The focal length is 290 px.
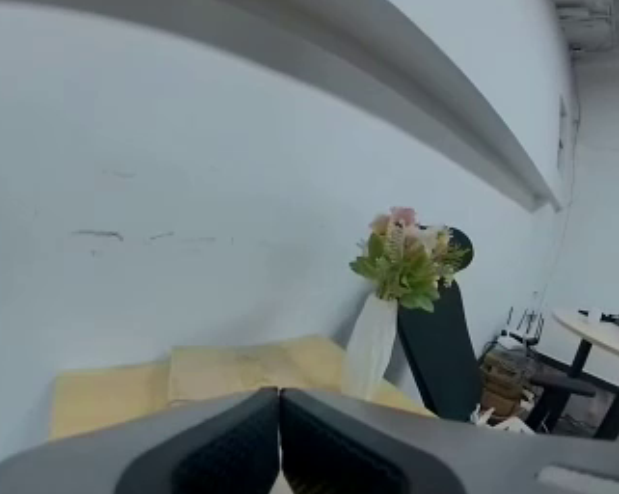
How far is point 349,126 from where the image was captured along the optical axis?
67.4cm

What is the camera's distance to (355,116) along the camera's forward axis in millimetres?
678

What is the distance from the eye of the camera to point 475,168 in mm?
1169

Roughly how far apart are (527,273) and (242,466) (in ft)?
9.84

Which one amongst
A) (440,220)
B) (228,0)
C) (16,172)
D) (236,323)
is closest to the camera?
(16,172)

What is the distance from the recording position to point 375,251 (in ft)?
1.47

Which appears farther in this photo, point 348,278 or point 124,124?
point 348,278

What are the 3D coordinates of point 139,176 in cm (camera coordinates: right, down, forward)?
(-27.6, -11.7, 42.2)

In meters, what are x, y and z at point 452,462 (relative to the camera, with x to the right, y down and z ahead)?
(0.037, 0.053, 0.060)

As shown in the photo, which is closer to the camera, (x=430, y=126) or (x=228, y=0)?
(x=228, y=0)

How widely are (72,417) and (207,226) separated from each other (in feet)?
1.29

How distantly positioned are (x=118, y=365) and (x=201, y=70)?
0.56 metres

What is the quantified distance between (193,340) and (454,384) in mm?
783

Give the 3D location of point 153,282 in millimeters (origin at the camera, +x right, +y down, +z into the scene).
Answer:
(-278, 64, 474)

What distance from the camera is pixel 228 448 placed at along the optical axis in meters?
0.07

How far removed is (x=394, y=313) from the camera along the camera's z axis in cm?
46.5

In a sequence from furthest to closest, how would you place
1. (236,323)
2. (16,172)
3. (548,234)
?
(548,234)
(236,323)
(16,172)

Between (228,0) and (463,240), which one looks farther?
(463,240)

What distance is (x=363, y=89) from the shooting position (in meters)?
0.67

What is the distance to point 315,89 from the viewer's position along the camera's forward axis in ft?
1.94

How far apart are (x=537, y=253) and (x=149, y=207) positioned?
311.7 cm

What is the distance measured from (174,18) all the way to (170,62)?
3.21 inches

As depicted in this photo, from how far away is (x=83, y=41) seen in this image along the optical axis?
1.019 ft
